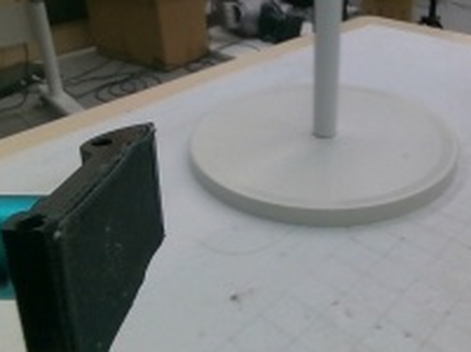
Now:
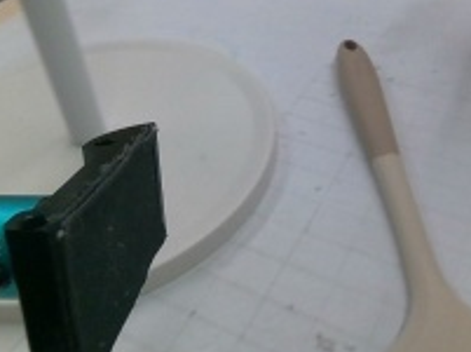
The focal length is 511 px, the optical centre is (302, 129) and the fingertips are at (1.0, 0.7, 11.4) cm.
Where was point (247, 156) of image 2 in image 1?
[437, 159]
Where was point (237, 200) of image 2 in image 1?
[426, 184]
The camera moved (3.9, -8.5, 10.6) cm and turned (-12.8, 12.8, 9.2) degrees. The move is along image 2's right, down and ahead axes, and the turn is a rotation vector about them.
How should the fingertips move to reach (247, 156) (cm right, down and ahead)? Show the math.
In image 1: (437, 159)
Lens distortion: small
With the camera's turn undone = (437, 159) rotated by (12.8, -12.8, -9.2) degrees = (315, 32)
Shift in y = 32 - 156 = -124 px
Pixels from centre = 32 - 129 = -97 px
Depth = (focal length * move down - pixels from centre * move ahead) / shift = (511 * (-8.5) - (-97) * 10.6) / (-124) = (-4343.5 - (-1028.2)) / (-124) = -3315.3 / (-124) = 26.7 cm
Right of the camera = (x - centre x) * depth / focal length = (247 - 302) * 26.7 / 511 = -2.9 cm
Down from the camera = (y - centre y) * depth / focal length = (156 - 129) * 26.7 / 511 = 1.4 cm
From the fingertips = (right, down, depth) - fingertips = (-2.9, 1.4, 26.7) - (1.0, 0.7, 11.4) = (-3.9, 0.7, 15.3) cm
Is that point where the fingertips would close? no
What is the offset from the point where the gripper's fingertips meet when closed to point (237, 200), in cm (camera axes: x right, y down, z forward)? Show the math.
In image 1: (426, 184)
Lens distortion: small
With the camera's turn undone = (426, 184) rotated by (12.8, -12.8, -9.2) degrees = (308, 58)
Shift in y = 58 - 200 = -142 px
Pixels from centre = 58 - 129 = -71 px
Depth = (focal length * move down - pixels from centre * move ahead) / shift = (511 * (-8.5) - (-71) * 10.6) / (-142) = (-4343.5 - (-752.6)) / (-142) = -3590.9 / (-142) = 25.3 cm
Right of the camera = (x - centre x) * depth / focal length = (237 - 302) * 25.3 / 511 = -3.2 cm
Down from the camera = (y - centre y) * depth / focal length = (200 - 129) * 25.3 / 511 = 3.5 cm
From the fingertips = (right, down, depth) - fingertips = (-3.2, 3.5, 25.3) - (1.0, 0.7, 11.4) = (-4.2, 2.8, 13.9) cm
Is that point where the fingertips would close? no
